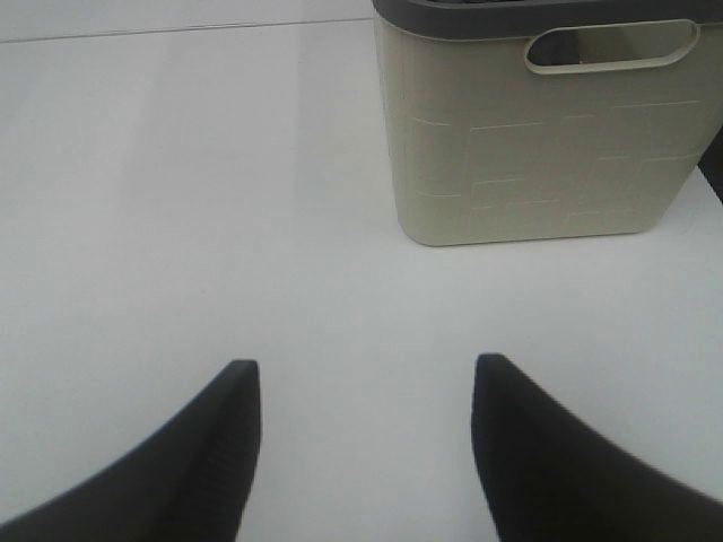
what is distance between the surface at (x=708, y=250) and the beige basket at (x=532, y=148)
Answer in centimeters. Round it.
approximately 20 cm
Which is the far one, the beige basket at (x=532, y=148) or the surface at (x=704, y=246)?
the surface at (x=704, y=246)
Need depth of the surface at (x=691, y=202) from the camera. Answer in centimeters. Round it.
approximately 49 cm
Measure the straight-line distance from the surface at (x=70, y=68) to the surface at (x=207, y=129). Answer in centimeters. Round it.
approximately 21 cm
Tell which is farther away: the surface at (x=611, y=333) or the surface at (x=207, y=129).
the surface at (x=207, y=129)
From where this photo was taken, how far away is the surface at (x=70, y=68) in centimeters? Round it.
approximately 65 cm
